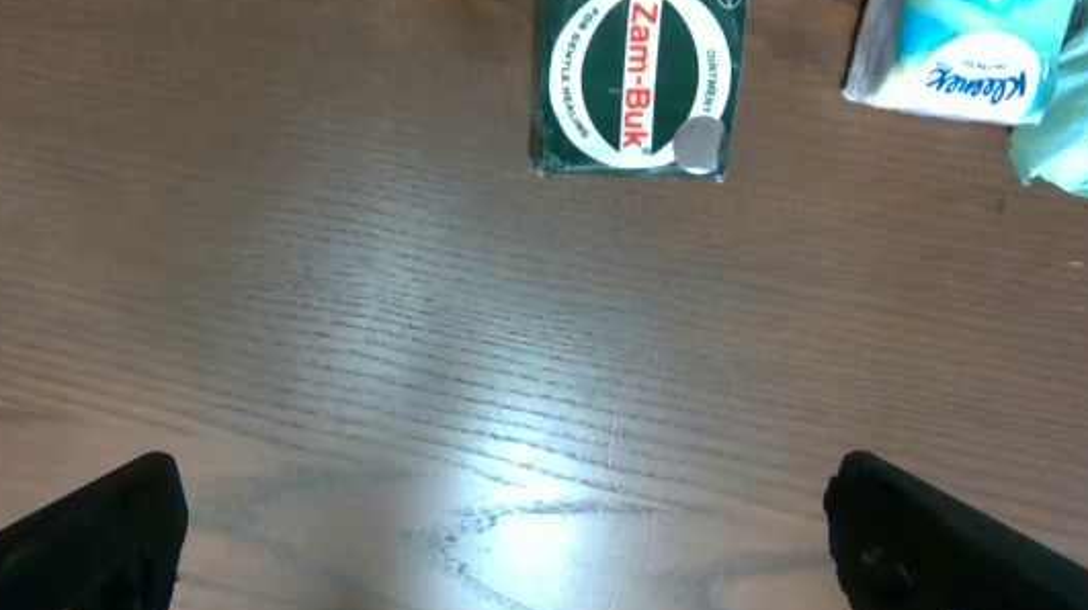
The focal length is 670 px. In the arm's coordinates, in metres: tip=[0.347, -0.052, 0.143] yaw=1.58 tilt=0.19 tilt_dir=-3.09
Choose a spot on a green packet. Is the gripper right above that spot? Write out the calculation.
Green packet: pixel (642, 33)
Going straight down, the gripper lands at: (501, 241)
Error right in the picture ~ 0.042 m
Error up in the picture ~ 0.072 m
Picture right, in the arm's axes = (cos(yaw), sin(yaw)) = (cos(1.58), sin(1.58)) = (-0.009, 1.000)
Picture up, in the arm's axes = (-sin(yaw), cos(yaw)) = (-1.000, -0.009)
Move = error right * picture right + error up * picture up = 0.042 * (-0.009, 1.000) + 0.072 * (-1.000, -0.009) = (-0.072, 0.041) m
New position = tip + move = (0.347, -0.052) + (-0.072, 0.041) = (0.275, -0.011) m
Distance to move = sqrt((-0.072)**2 + 0.041**2) = 0.083 m
Lined up (within 0.02 m)? 0.083 >= 0.02, so no
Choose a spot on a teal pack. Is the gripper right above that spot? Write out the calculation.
Teal pack: pixel (1082, 152)
Going straight down, the gripper lands at: (501, 241)
Error right in the picture ~ 0.176 m
Error up in the picture ~ 0.038 m
Picture right, in the arm's axes = (cos(yaw), sin(yaw)) = (cos(1.58), sin(1.58)) = (-0.009, 1.000)
Picture up, in the arm's axes = (-sin(yaw), cos(yaw)) = (-1.000, -0.009)
Move = error right * picture right + error up * picture up = 0.176 * (-0.009, 1.000) + 0.038 * (-1.000, -0.009) = (-0.040, 0.176) m
New position = tip + move = (0.347, -0.052) + (-0.040, 0.176) = (0.307, 0.124) m
Distance to move = sqrt((-0.040)**2 + 0.176**2) = 0.180 m
Lined up (within 0.02 m)? 0.180 >= 0.02, so no
